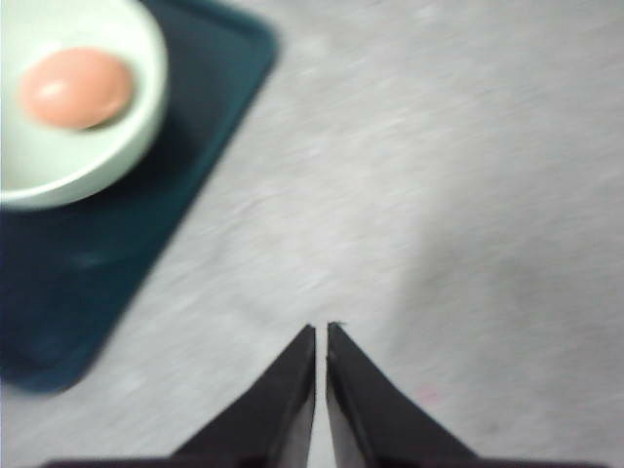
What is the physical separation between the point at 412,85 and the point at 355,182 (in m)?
0.090

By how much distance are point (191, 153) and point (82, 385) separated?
0.482 ft

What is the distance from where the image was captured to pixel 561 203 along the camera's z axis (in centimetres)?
29.6

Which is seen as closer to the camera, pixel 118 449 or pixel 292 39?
pixel 118 449

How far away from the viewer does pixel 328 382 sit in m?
0.111

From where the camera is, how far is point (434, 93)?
31.8cm

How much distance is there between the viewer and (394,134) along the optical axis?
304mm

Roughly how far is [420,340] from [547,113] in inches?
7.55

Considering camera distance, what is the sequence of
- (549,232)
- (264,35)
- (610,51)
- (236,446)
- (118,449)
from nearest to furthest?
(236,446)
(118,449)
(549,232)
(264,35)
(610,51)

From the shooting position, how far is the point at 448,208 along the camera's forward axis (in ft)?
0.948

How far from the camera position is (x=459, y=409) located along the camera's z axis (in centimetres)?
24.9

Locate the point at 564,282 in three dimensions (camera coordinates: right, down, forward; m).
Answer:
(0.153, 0.031, 0.278)

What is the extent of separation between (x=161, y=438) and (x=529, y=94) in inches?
12.93

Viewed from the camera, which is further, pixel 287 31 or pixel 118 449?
pixel 287 31

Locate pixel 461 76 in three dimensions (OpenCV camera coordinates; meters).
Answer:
(0.103, -0.114, 0.324)

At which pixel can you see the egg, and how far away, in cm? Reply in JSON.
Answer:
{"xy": [76, 88], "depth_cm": 24.6}

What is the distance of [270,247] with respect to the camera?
0.888 feet

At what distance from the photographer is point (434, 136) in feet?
1.003
